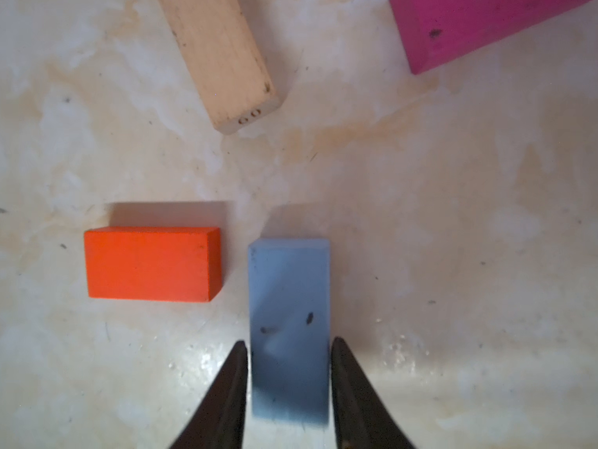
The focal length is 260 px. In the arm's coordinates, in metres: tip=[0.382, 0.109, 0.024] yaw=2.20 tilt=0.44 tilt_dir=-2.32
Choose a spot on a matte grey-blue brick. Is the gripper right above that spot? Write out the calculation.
Matte grey-blue brick: pixel (289, 287)
Where the gripper would land: (285, 360)
Offset right in the picture ≈ 0.002 m
Offset up in the picture ≈ 0.026 m
Picture right, in the arm's axes = (cos(yaw), sin(yaw)) = (cos(2.20), sin(2.20)) = (-0.589, 0.808)
Picture up, in the arm's axes = (-sin(yaw), cos(yaw)) = (-0.808, -0.589)
Move = offset right · picture right + offset up · picture up = 0.002 · (-0.589, 0.808) + 0.026 · (-0.808, -0.589) = (-0.022, -0.014) m
Target = tip + move = (0.382, 0.109) + (-0.022, -0.014) = (0.360, 0.095) m
Distance to move = √((-0.022)² + (-0.014)²) = 0.026 m
Lined up (within 0.02 m)? 0.026 ≥ 0.02, so no
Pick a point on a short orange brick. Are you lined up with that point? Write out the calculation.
Short orange brick: pixel (152, 263)
Where the gripper would land: (285, 360)
Offset right in the picture ≈ -0.051 m
Offset up in the picture ≈ 0.031 m
Picture right, in the arm's axes = (cos(yaw), sin(yaw)) = (cos(2.20), sin(2.20)) = (-0.589, 0.808)
Picture up, in the arm's axes = (-sin(yaw), cos(yaw)) = (-0.808, -0.589)
Move = offset right · picture right + offset up · picture up = -0.051 · (-0.589, 0.808) + 0.031 · (-0.808, -0.589) = (0.005, -0.059) m
Target = tip + move = (0.382, 0.109) + (0.005, -0.059) = (0.387, 0.050) m
Distance to move = √(0.005² + (-0.059)²) = 0.059 m
Lined up (within 0.02 m)? 0.059 ≥ 0.02, so no
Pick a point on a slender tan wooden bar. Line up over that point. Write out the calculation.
Slender tan wooden bar: pixel (219, 52)
Where the gripper would land: (285, 360)
Offset right in the picture ≈ -0.023 m
Offset up in the picture ≈ 0.099 m
Picture right, in the arm's axes = (cos(yaw), sin(yaw)) = (cos(2.20), sin(2.20)) = (-0.589, 0.808)
Picture up, in the arm's axes = (-sin(yaw), cos(yaw)) = (-0.808, -0.589)
Move = offset right · picture right + offset up · picture up = -0.023 · (-0.589, 0.808) + 0.099 · (-0.808, -0.589) = (-0.066, -0.077) m
Target = tip + move = (0.382, 0.109) + (-0.066, -0.077) = (0.316, 0.032) m
Distance to move = √((-0.066)² + (-0.077)²) = 0.101 m
Lined up before moving (within 0.02 m)? 0.101 ≥ 0.02, so no
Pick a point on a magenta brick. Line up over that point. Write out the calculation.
Magenta brick: pixel (474, 19)
Where the gripper would land: (285, 360)
Offset right in the picture ≈ 0.057 m
Offset up in the picture ≈ 0.105 m
Picture right, in the arm's axes = (cos(yaw), sin(yaw)) = (cos(2.20), sin(2.20)) = (-0.589, 0.808)
Picture up, in the arm's axes = (-sin(yaw), cos(yaw)) = (-0.808, -0.589)
Move = offset right · picture right + offset up · picture up = 0.057 · (-0.589, 0.808) + 0.105 · (-0.808, -0.589) = (-0.118, -0.016) m
Target = tip + move = (0.382, 0.109) + (-0.118, -0.016) = (0.264, 0.093) m
Distance to move = √((-0.118)² + (-0.016)²) = 0.119 m
Lined up before moving (within 0.02 m)? 0.119 ≥ 0.02, so no
